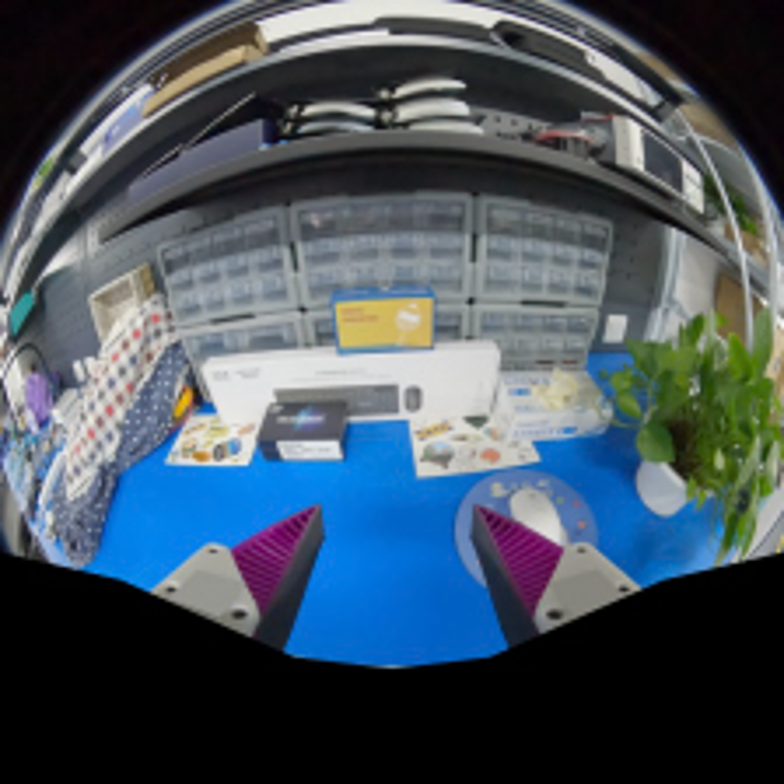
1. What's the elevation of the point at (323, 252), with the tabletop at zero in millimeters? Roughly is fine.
293
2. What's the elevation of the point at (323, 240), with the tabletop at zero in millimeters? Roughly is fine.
313
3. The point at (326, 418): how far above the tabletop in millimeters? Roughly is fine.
54
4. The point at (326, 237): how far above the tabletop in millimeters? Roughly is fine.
318
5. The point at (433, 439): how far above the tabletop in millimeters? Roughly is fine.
0
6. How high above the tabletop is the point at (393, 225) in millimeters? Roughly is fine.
329
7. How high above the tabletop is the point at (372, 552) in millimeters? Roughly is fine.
0
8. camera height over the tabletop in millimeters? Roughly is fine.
377
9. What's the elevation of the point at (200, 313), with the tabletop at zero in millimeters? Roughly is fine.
219
